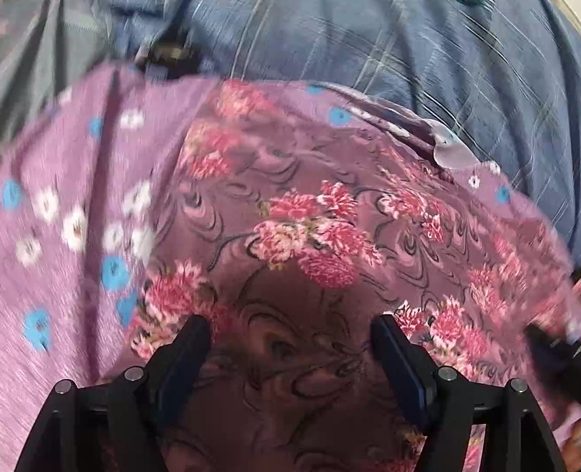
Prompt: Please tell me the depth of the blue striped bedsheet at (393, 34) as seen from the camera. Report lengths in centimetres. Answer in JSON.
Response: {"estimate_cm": 23.3}

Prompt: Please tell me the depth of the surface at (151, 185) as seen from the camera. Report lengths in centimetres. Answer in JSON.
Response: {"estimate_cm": 12.8}

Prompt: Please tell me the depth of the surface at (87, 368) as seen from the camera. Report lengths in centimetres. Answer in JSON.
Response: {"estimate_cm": 7.5}

